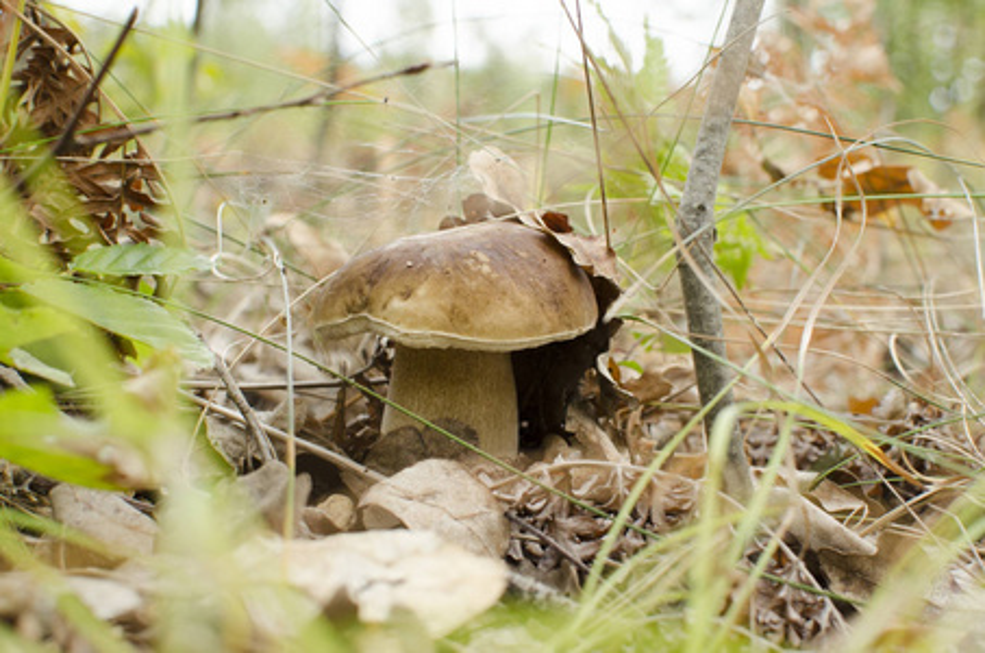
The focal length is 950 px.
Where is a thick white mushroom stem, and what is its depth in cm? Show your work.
Pixel: (455, 395)
Edge pixels: (392, 373), (516, 412)
Size in the image = sqrt((516 - 392)^2 + (412 - 373)^2) = 130 px
Actual size: about 5.2 cm
Distance = focal length * actual size / size in the image = 950 * 5.2 / 130 = 38.0 cm
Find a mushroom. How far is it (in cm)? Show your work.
Pixel: (459, 321)
Edge pixels: (316, 338), (596, 303)
Size in the image = sqrt((596 - 316)^2 + (338 - 303)^2) = 282 px
Actual size: about 10.2 cm
Distance = focal length * actual size / size in the image = 950 * 10.2 / 282 = 34.4 cm
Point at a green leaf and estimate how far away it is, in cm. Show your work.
Pixel: (122, 316)
Edge pixels: (22, 286), (212, 353)
Size in the image = sqrt((212 - 22)^2 + (353 - 286)^2) = 201 px
Actual size: about 5.7 cm
Distance = focal length * actual size / size in the image = 950 * 5.7 / 201 = 26.9 cm
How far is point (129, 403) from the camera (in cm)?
20.3
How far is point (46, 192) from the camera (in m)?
0.33
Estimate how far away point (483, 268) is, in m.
0.34
